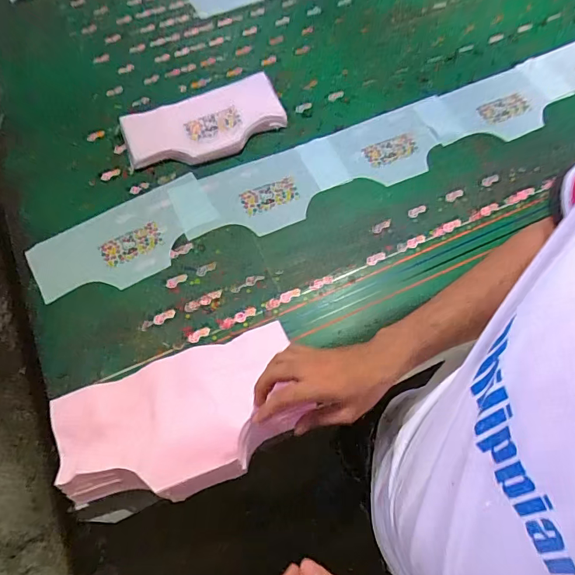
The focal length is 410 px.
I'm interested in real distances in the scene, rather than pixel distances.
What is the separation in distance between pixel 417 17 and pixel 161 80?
59.0 cm

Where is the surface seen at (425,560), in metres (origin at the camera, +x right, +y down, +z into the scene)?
(0.123, 0.244, 0.355)

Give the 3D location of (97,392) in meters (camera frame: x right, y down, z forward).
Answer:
(-0.253, 0.141, 0.553)

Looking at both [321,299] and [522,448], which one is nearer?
[522,448]

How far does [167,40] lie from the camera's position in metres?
0.97

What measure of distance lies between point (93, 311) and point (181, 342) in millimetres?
143

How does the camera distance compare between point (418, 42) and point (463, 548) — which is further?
point (418, 42)

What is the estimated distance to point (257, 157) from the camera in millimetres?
792

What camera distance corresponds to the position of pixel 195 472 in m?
0.48

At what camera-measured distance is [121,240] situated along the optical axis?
70.7cm

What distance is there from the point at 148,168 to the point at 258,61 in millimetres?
349

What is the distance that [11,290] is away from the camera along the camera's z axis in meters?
1.79

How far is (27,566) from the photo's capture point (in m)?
1.08

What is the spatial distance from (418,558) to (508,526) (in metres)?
0.14

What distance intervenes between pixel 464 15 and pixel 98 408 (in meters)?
1.11

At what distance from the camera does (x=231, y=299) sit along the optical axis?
25.87 inches

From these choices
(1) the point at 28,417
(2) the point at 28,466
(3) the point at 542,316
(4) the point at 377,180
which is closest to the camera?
(3) the point at 542,316

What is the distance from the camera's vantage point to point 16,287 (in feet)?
5.92

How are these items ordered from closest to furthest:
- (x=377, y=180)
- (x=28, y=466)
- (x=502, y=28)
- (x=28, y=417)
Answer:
(x=377, y=180)
(x=502, y=28)
(x=28, y=466)
(x=28, y=417)

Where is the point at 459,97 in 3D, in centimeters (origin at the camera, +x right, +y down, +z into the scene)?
(35.1, -38.5, 85.5)

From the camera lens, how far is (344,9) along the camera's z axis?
0.98 metres

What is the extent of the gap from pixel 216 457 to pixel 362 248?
39.8cm

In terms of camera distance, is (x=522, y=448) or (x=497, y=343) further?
(x=497, y=343)
